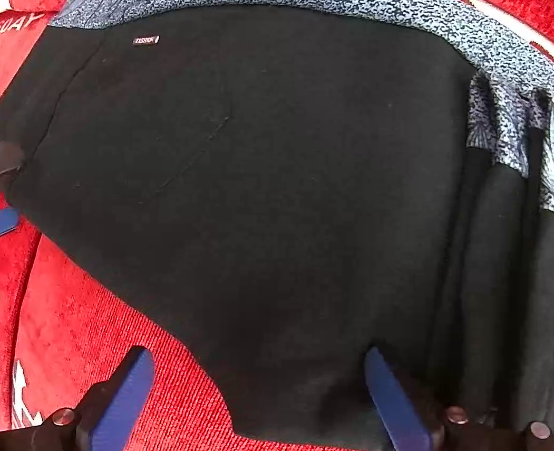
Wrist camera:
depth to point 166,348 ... 15 centimetres
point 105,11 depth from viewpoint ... 19 centimetres
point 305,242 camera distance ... 13 centimetres
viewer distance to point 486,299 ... 10 centimetres
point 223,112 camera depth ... 15 centimetres
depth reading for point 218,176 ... 14 centimetres
